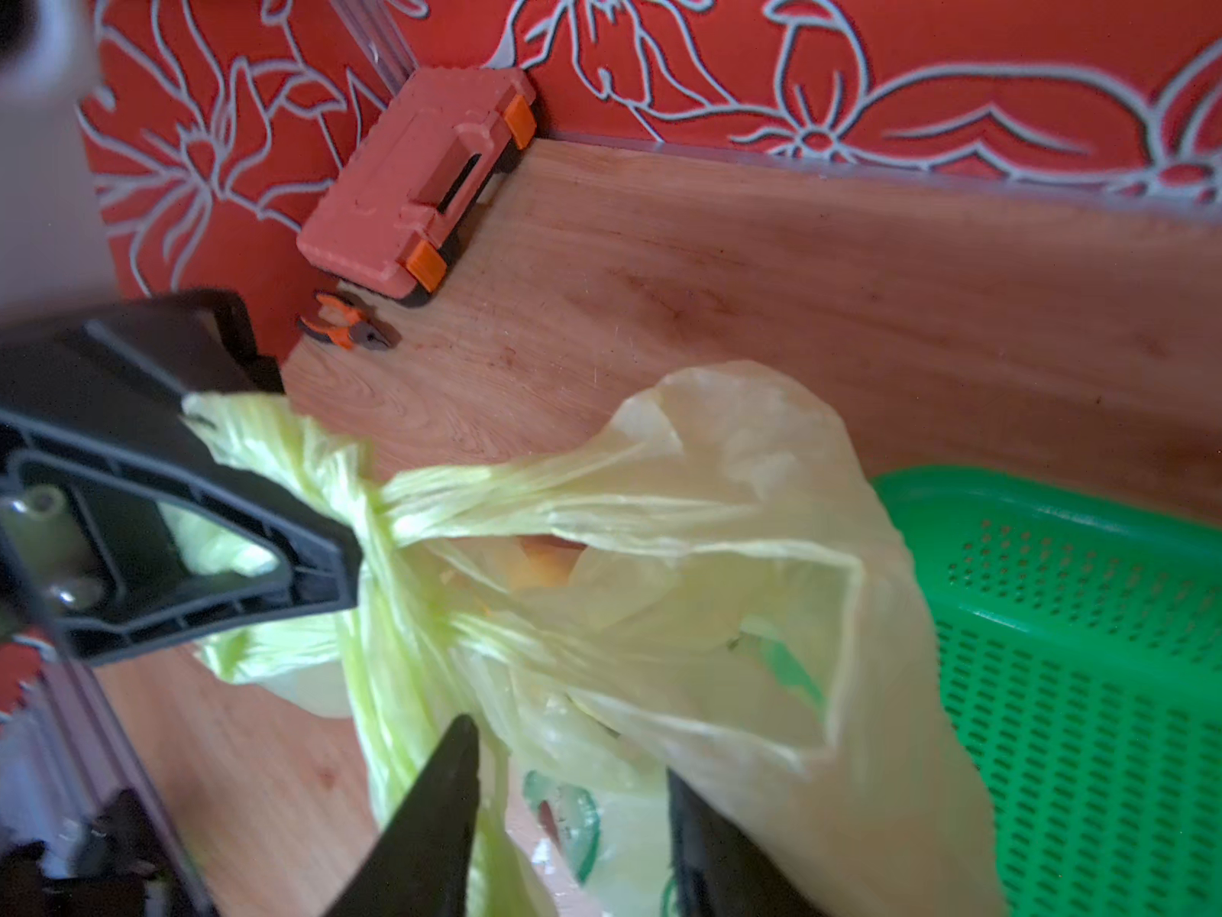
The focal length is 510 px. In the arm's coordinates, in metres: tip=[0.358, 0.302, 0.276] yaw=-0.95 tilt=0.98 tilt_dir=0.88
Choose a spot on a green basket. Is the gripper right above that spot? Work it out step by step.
Green basket: pixel (1134, 632)
Where the gripper would land: (730, 731)
Gap right in the image ≈ 0.195 m
Gap up in the image ≈ 0.040 m
Image right, in the arm's axes = (cos(yaw), sin(yaw)) = (cos(-0.95), sin(-0.95)) = (0.582, -0.813)
Image up, in the arm's axes = (-sin(yaw), cos(yaw)) = (0.813, 0.582)
Move = gap right × image right + gap up × image up = 0.195 × (0.582, -0.813) + 0.040 × (0.813, 0.582) = (0.146, -0.135) m
New position = tip + move = (0.358, 0.302) + (0.146, -0.135) = (0.504, 0.167) m
Distance to move = √(0.146² + (-0.135)²) = 0.199 m
Lined up (within 0.02 m)? 0.199 ≥ 0.02, so no
